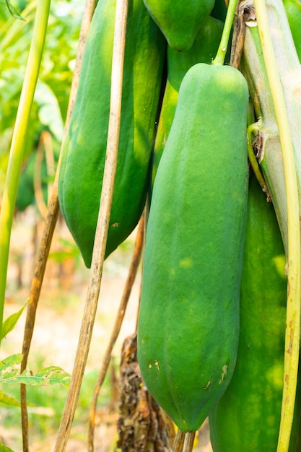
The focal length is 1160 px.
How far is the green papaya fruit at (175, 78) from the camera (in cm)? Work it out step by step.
Endpoints: (222, 26), (151, 174)
True size ≈ 13.2 cm
Size in pixels = √((222 - 151)² + (174 - 26)²) = 164 px
Distance from the camera = focal length × true size / size in pixels = 1160 × 13.2 / 164 = 93.4 cm
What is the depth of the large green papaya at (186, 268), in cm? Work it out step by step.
Endpoints: (205, 64), (182, 431)
True size ≈ 26.9 cm
Size in pixels = √((205 - 182)² + (431 - 64)²) = 368 px
Distance from the camera = focal length × true size / size in pixels = 1160 × 26.9 / 368 = 84.8 cm
